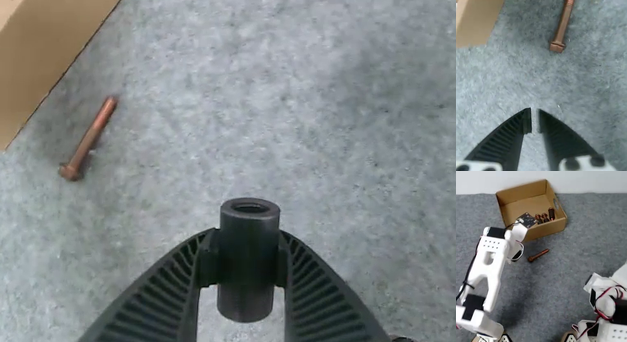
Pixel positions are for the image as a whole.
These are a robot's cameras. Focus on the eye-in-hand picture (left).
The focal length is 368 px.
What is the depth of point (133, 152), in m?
0.30
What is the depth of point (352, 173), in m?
0.26
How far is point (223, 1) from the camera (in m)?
0.29
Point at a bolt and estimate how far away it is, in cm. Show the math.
Pixel: (87, 139)
Opposite edges: (66, 179), (109, 96)
Size in the image = √((109 − 66)² + (179 − 96)²) = 93 px
Actual size ≈ 7.5 cm
Depth = focal length × actual size / size in the image = 368 × 7.5 / 93 = 29.7 cm
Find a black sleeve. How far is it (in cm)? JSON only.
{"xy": [248, 263], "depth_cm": 11.9}
